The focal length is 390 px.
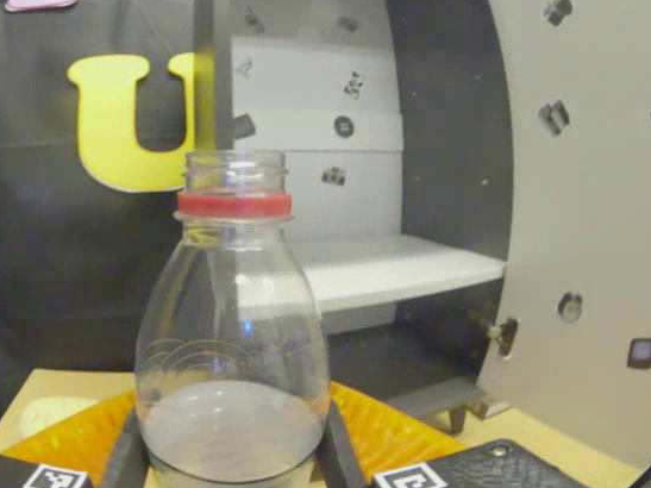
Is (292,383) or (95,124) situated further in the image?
(95,124)

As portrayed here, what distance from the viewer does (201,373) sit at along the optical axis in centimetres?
9.1

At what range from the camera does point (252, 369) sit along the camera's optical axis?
9.2 centimetres

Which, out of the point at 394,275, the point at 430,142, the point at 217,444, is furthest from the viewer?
the point at 430,142

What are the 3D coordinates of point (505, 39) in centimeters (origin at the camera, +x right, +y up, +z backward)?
(26.0, 28.5, -40.0)

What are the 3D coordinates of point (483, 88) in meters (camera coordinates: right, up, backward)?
(0.241, 0.236, -0.475)

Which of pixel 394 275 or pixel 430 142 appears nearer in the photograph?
pixel 394 275

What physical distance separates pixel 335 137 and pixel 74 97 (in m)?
0.51

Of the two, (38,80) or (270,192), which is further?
(38,80)

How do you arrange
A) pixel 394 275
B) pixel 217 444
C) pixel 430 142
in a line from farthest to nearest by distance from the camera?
pixel 430 142 > pixel 394 275 > pixel 217 444

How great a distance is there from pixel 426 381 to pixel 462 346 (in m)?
0.09

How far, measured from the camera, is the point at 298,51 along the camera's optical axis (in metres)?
0.58

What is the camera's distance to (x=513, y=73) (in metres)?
0.41

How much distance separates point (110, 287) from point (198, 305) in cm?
69.4

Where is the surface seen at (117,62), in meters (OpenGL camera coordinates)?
(-0.389, 0.402, -0.580)

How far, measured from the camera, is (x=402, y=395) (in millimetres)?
491

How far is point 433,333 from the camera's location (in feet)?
2.12

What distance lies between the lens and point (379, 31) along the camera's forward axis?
63.5 cm

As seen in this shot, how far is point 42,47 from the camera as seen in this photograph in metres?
0.51

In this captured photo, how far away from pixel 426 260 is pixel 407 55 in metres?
0.43

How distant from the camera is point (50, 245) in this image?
0.59 metres

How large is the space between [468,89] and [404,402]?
0.51 metres

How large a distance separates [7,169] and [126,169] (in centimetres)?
24.4
